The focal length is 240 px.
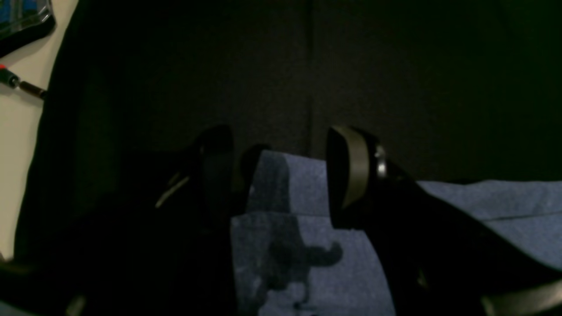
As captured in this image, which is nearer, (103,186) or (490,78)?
(103,186)

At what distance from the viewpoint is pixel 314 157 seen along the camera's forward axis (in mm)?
207

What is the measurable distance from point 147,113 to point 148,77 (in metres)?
0.035

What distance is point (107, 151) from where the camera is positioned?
187 mm

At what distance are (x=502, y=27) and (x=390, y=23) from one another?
160 millimetres

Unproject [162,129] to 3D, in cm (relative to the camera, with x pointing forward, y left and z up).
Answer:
(19.8, 10.2, 2.6)

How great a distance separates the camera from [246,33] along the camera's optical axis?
0.240 meters

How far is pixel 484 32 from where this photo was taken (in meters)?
0.291

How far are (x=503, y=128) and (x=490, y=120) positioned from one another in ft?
0.051

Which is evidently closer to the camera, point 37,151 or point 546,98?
point 37,151

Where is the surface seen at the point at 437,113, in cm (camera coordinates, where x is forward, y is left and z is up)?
(24.1, -15.4, 4.8)

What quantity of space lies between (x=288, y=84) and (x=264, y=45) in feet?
0.164

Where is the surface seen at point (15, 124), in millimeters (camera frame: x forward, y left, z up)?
(182, 212, 28)

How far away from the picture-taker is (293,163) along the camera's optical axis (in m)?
0.192

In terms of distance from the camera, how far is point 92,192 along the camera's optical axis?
0.579 feet

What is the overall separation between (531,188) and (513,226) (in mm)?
42

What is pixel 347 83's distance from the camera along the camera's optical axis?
0.778 feet

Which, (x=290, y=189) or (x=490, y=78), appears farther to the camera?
(x=490, y=78)

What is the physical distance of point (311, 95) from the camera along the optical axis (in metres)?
0.227

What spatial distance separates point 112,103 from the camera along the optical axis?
0.199 m

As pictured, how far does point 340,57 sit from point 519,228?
227 mm
